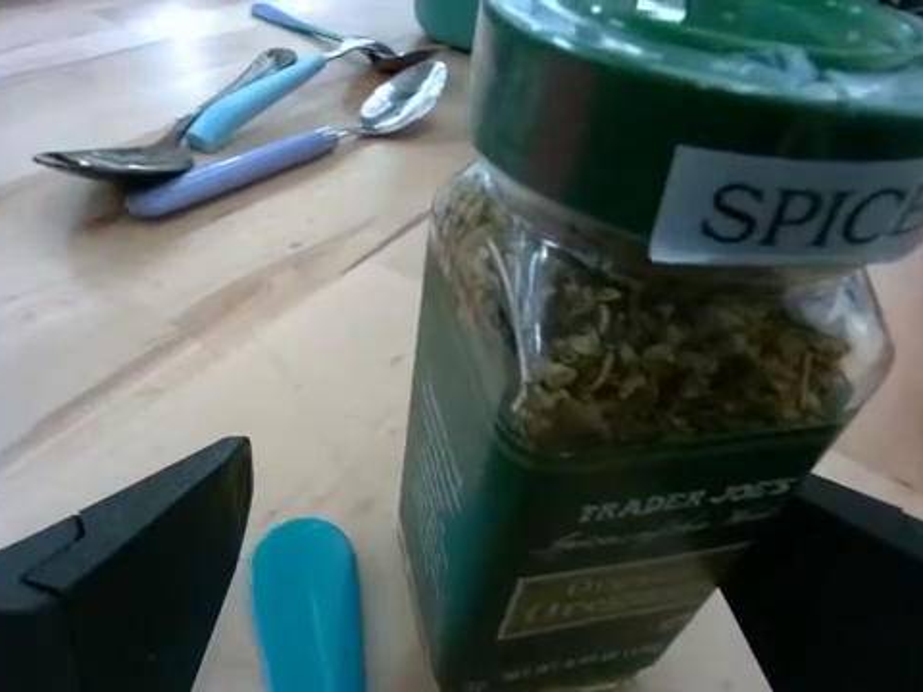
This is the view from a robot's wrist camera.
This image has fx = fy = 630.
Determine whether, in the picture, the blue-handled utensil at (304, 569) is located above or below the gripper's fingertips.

below

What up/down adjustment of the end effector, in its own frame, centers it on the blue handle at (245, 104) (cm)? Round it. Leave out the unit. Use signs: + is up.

+6

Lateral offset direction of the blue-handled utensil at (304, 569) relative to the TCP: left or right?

left

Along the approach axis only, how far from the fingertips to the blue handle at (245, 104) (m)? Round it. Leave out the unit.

0.19

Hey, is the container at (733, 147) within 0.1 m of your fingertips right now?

yes

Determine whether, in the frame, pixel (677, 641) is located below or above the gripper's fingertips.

below

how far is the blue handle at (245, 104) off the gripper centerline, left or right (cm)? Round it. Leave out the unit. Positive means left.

+8

